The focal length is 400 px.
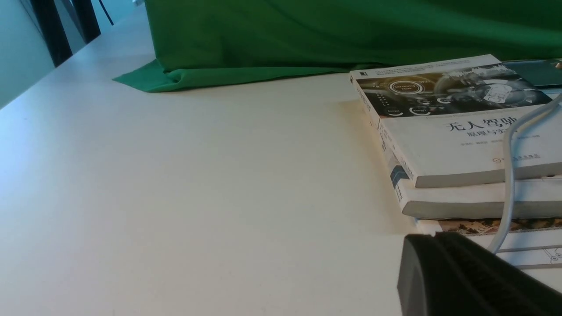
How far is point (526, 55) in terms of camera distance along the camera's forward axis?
612 millimetres

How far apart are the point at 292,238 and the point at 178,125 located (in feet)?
0.857

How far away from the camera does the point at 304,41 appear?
0.597 meters

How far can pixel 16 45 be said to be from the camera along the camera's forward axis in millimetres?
1826

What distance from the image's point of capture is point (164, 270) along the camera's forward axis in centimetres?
31.7

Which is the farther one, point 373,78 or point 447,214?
point 373,78

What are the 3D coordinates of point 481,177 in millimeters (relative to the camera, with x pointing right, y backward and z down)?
(161, -323, 12)

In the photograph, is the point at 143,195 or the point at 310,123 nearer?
the point at 143,195

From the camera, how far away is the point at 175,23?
0.576 m

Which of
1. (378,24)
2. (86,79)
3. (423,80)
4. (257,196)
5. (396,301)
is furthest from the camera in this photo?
(86,79)

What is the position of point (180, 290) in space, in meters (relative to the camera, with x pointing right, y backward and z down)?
(-0.077, -0.300, 0.096)

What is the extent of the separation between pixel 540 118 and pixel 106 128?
0.499 metres

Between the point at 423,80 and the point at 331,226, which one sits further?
the point at 423,80

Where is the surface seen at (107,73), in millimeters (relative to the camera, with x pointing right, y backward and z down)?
(-312, -708, -160)

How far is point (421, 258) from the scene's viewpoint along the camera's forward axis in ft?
0.329

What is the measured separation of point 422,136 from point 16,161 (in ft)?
1.511

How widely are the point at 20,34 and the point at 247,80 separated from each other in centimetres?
175.7

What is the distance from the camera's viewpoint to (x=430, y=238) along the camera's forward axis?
111 millimetres

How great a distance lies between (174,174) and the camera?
42.9 cm

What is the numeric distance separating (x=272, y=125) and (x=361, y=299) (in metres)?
0.277

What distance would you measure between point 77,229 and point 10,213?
8.5cm

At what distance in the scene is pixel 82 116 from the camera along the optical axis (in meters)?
0.565

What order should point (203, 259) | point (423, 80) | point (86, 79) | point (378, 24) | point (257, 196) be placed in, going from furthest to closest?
point (86, 79) > point (378, 24) > point (423, 80) > point (257, 196) > point (203, 259)
